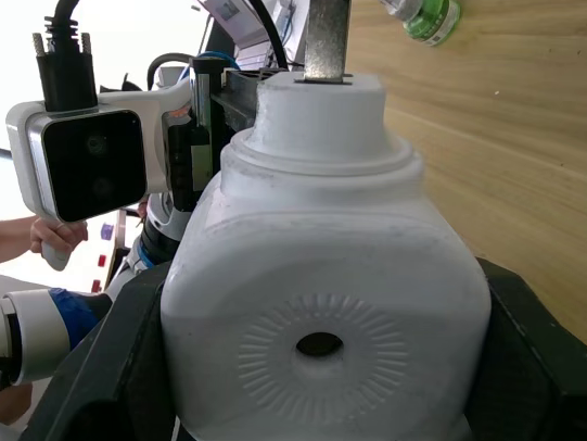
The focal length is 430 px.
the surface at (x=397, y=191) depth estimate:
7 cm.
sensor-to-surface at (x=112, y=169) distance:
16 cm.
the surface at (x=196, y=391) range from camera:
8 cm.
